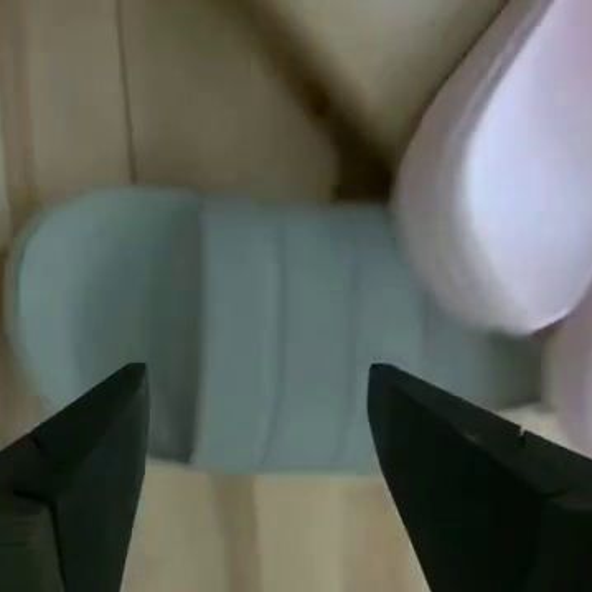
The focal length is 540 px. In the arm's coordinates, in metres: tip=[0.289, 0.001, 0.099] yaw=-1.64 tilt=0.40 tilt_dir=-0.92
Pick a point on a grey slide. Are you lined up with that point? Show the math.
Grey slide: at (236, 291)
Going straight down, the gripper lands at: (182, 325)
Error right in the picture ≈ 0.014 m
Error up in the picture ≈ 0.013 m
Picture right, in the arm's axes = (cos(yaw), sin(yaw)) = (cos(-1.64), sin(-1.64)) = (-0.069, -0.998)
Picture up, in the arm's axes = (-sin(yaw), cos(yaw)) = (0.998, -0.069)
Move = error right × picture right + error up × picture up = 0.014 × (-0.069, -0.998) + 0.013 × (0.998, -0.069) = (0.012, -0.015) m
Goal = tip + move = (0.289, 0.001) + (0.012, -0.015) = (0.301, -0.014) m
Distance to move = √(0.012² + (-0.015)²) = 0.019 m
Lined up (within 0.02 m)? 0.019 < 0.02, so yes
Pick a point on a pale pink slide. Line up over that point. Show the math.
Pale pink slide: at (574, 195)
Going straight down, the gripper lands at: (182, 325)
Error right in the picture ≈ 0.127 m
Error up in the picture ≈ 0.046 m
Picture right, in the arm's axes = (cos(yaw), sin(yaw)) = (cos(-1.64), sin(-1.64)) = (-0.069, -0.998)
Picture up, in the arm's axes = (-sin(yaw), cos(yaw)) = (0.998, -0.069)
Move = error right × picture right + error up × picture up = 0.127 × (-0.069, -0.998) + 0.046 × (0.998, -0.069) = (0.037, -0.130) m
Goal = tip + move = (0.289, 0.001) + (0.037, -0.130) = (0.326, -0.129) m
Distance to move = √(0.037² + (-0.130)²) = 0.135 m
Already lined up (within 0.02 m)? 0.135 ≥ 0.02, so no
